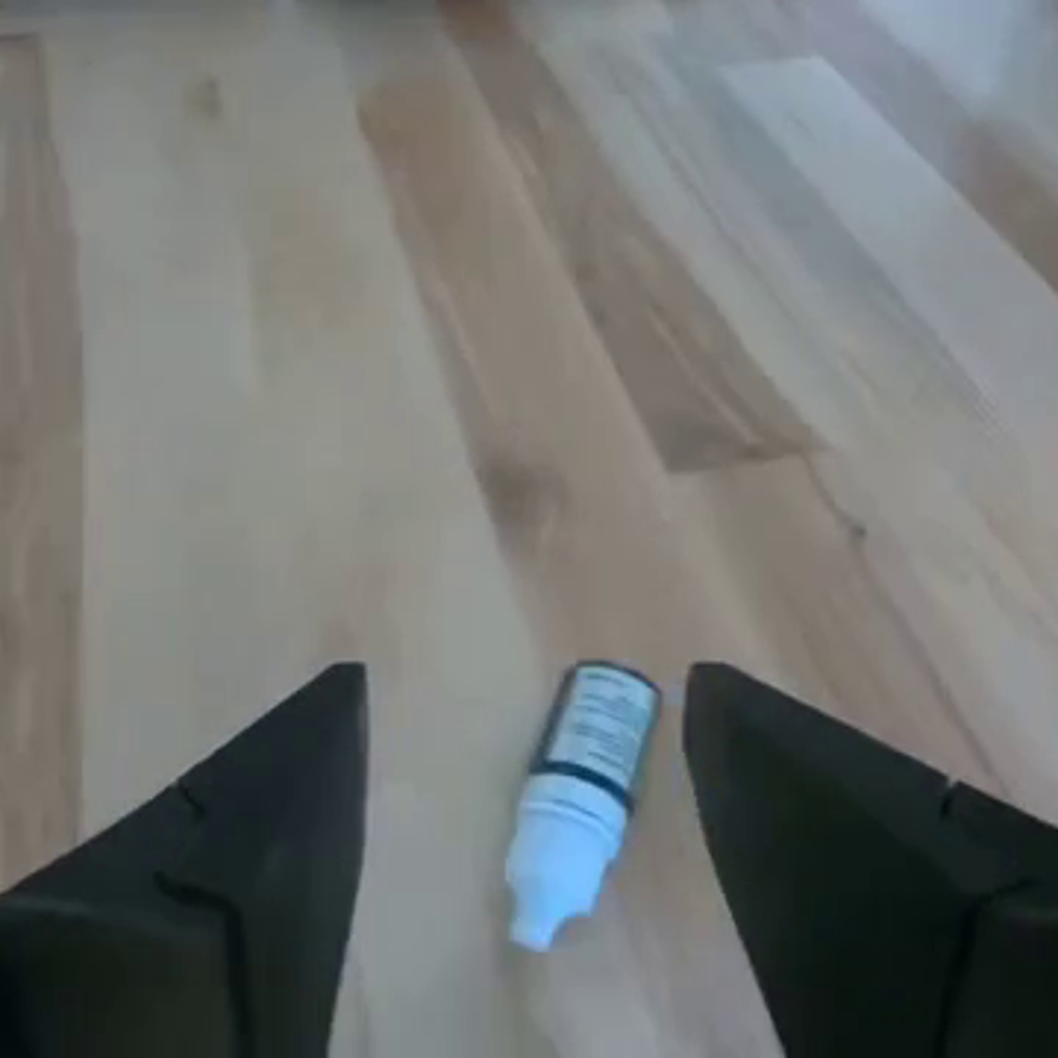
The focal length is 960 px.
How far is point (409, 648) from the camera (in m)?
0.190
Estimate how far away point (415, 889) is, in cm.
16.1
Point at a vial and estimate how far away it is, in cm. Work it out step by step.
Pixel: (583, 777)
Edges: (535, 951), (613, 664)
Size in pixels = √((613 - 535)² + (951 - 664)²) = 297 px
True size ≈ 4.8 cm
Distance = focal length × true size / size in pixels = 960 × 4.8 / 297 = 15.5 cm
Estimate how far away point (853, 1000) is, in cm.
7.2
